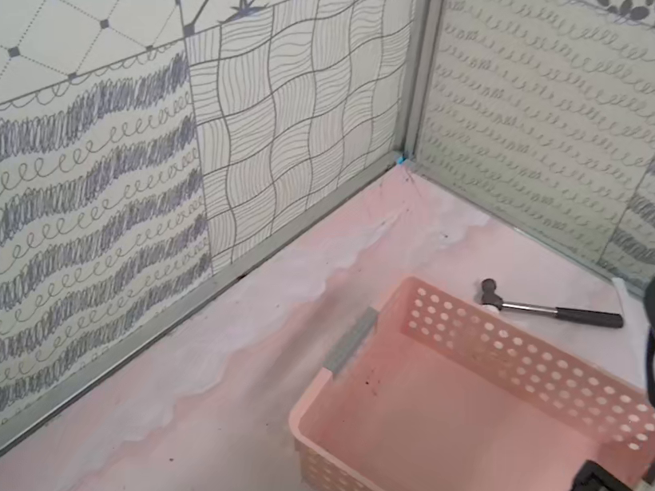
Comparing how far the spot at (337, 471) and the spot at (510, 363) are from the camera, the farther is the spot at (510, 363).
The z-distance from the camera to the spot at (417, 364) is 57.1 centimetres.
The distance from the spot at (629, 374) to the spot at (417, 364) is 24.1 centimetres.
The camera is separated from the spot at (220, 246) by 64.9 centimetres.
